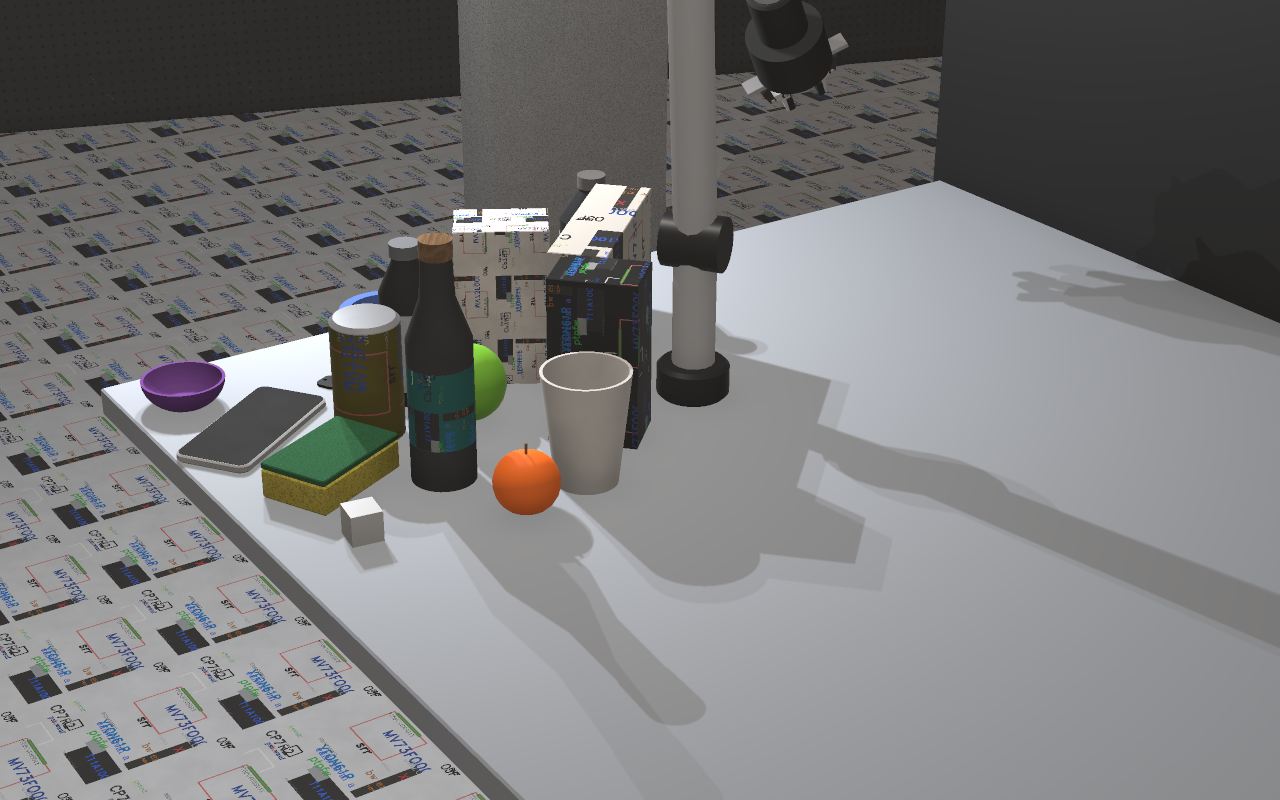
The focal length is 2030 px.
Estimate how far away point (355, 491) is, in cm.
180.4
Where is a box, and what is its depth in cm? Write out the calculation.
Location: (504, 284)
Endpoints: (500, 209), (503, 365)
Span in the image = √((503 − 500)² + (365 − 209)²) = 156 px
Real span ≈ 15.4 cm
Depth = focal length × real span / span in the image = 2030 × 15.4 / 156 = 200.4 cm
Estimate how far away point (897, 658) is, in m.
1.578
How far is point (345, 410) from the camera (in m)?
1.877
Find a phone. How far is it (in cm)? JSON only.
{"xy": [251, 429], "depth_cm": 190.9}
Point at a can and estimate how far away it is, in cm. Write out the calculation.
Location: (368, 366)
Endpoints: (363, 304), (369, 424)
Span in the image = √((369 − 363)² + (424 − 304)²) = 120 px
Real span ≈ 11.2 cm
Depth = focal length × real span / span in the image = 2030 × 11.2 / 120 = 189.5 cm
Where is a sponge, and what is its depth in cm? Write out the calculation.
Location: (330, 465)
Endpoints: (275, 499), (388, 430)
Span in the image = √((388 − 275)² + (499 − 430)²) = 132 px
Real span ≈ 12.2 cm
Depth = focal length × real span / span in the image = 2030 × 12.2 / 132 = 187.6 cm
